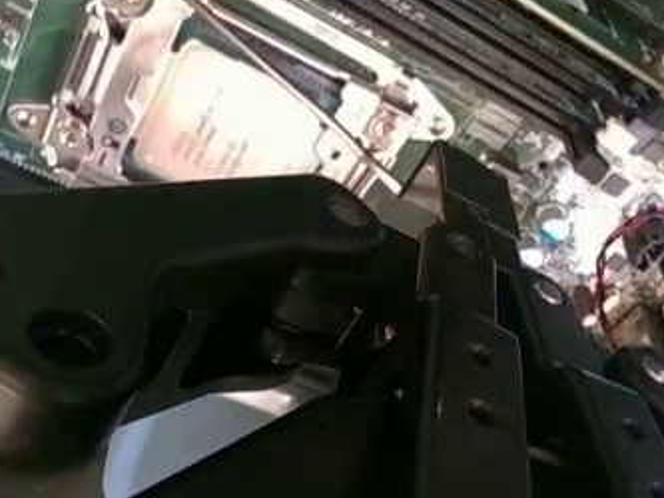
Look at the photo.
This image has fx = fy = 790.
estimated depth of point column 56, row 403 (cm)	7
proximity winner point column 555, row 491 vs the cpu seen at column 236, row 130	point column 555, row 491
point column 196, row 465 depth (cm)	7
lens-to-point column 445, row 64 distance (cm)	19
distance the cpu seen at column 236, row 130 to point column 72, row 339 (cm)	14
point column 72, row 339 depth estimate (cm)	7
